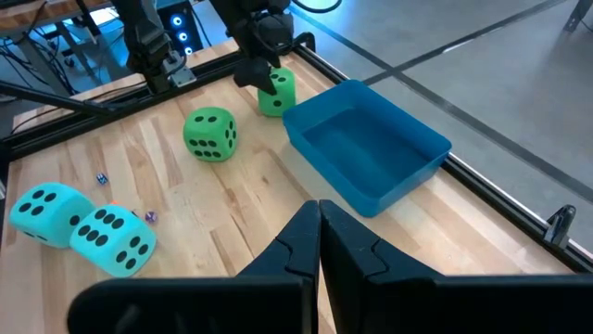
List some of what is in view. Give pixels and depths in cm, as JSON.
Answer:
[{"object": "tray", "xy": [367, 144], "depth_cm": 58.8}]

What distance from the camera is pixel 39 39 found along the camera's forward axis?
1.722 m

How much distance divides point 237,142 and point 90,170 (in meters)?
0.310

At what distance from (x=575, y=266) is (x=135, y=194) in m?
0.699

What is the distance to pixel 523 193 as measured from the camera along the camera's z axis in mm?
1453

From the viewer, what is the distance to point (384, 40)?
8.223 ft

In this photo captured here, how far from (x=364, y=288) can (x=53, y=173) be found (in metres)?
0.762

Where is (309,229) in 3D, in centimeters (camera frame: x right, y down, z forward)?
(0.4, 1.7, 8.0)

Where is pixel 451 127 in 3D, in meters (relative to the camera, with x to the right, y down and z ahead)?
(0.933, -0.222, 1.783)

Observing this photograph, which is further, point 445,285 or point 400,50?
point 400,50

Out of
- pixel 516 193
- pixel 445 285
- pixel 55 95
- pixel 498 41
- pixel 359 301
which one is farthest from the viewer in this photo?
pixel 498 41

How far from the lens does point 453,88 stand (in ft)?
6.623

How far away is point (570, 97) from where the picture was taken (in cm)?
185.9

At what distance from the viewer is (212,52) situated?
0.881m

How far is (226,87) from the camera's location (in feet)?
2.511

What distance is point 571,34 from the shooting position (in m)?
2.293

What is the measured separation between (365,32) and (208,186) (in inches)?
98.61

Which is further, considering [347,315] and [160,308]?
[347,315]
